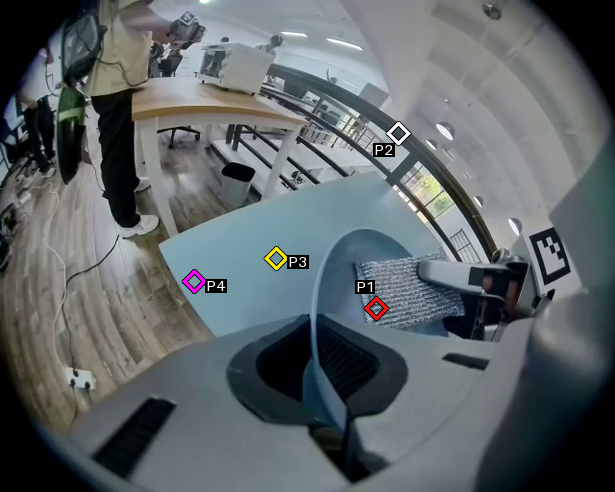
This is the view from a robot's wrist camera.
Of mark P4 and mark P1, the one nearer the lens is mark P4.
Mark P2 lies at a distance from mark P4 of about 0.93 m.
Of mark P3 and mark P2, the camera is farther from mark P2.
